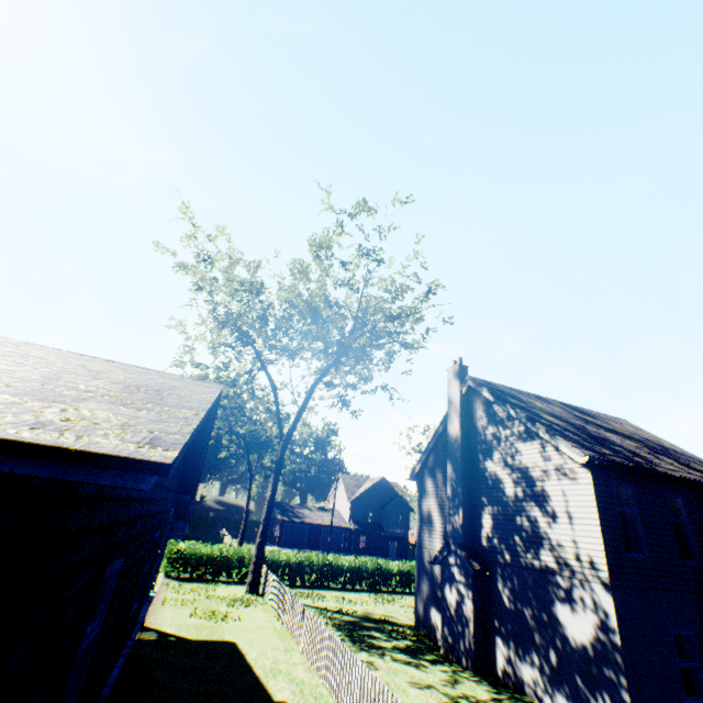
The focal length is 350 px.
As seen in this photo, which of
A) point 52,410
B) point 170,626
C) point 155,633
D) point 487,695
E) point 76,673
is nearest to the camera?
point 52,410

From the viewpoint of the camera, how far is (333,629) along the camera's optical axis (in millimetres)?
15234

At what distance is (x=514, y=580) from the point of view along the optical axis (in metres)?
12.5

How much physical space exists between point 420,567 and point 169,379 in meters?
16.9

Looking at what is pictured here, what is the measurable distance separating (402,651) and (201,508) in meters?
70.8

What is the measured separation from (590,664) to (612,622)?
141 centimetres

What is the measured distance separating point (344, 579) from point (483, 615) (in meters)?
14.2

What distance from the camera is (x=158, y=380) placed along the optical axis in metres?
5.36

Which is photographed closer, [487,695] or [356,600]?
[487,695]

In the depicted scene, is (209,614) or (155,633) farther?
(209,614)

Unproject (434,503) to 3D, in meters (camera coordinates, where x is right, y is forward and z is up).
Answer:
(4.23, 17.92, -7.76)

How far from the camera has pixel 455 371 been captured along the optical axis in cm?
1811

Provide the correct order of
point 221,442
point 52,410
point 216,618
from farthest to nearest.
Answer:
point 221,442, point 216,618, point 52,410

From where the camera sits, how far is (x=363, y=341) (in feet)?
86.3

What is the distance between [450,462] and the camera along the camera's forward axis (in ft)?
54.3

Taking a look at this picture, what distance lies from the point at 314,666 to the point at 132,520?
32.9 ft

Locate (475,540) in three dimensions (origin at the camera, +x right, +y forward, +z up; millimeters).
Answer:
(5177, 14727, -7939)

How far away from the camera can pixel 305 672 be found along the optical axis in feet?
35.4

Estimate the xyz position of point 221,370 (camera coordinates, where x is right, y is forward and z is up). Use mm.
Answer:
(-8066, 21781, -1191)

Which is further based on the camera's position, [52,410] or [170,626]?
[170,626]

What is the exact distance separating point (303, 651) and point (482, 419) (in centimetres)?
1132

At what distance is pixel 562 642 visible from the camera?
10.5 metres

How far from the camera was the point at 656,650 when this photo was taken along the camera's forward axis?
9.52m
